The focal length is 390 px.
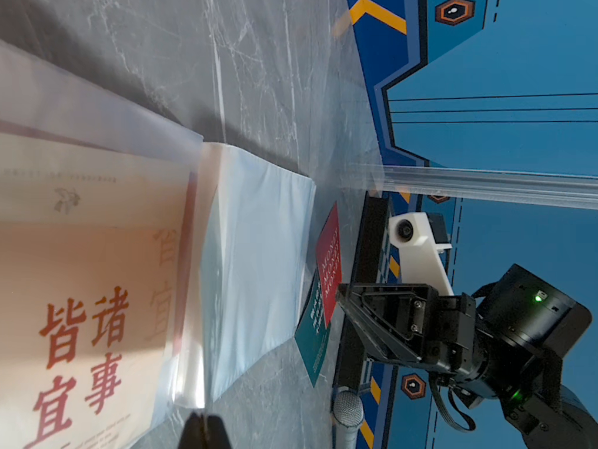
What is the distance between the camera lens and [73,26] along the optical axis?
5.33 inches

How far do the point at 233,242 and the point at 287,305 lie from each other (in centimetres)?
14.8

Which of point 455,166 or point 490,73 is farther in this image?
point 455,166

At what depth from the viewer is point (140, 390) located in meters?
0.169

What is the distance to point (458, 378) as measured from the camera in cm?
39.4

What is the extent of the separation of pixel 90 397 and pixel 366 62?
2.067 ft

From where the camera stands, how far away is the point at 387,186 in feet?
3.180

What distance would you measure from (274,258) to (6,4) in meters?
0.235

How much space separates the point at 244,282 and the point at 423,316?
0.659 ft

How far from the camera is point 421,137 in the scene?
2.772 feet

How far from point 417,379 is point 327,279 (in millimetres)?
437

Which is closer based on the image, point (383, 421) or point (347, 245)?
point (347, 245)

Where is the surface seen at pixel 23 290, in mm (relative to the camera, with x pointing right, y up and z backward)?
(-82, -19, -103)

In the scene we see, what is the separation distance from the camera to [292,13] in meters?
0.338

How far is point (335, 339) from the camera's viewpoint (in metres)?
0.643

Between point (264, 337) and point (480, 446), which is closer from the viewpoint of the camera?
point (264, 337)

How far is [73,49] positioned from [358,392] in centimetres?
63.5

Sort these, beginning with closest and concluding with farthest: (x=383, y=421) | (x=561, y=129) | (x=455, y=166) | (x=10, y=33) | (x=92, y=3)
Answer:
(x=10, y=33) → (x=92, y=3) → (x=561, y=129) → (x=383, y=421) → (x=455, y=166)

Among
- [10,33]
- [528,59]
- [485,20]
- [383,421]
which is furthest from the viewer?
[383,421]

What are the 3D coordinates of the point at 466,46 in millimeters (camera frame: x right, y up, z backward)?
(220, 230, -607)

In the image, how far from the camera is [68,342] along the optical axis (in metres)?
0.122

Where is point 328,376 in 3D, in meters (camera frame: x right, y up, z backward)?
(0.036, -0.215, -0.629)

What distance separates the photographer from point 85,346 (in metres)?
0.131
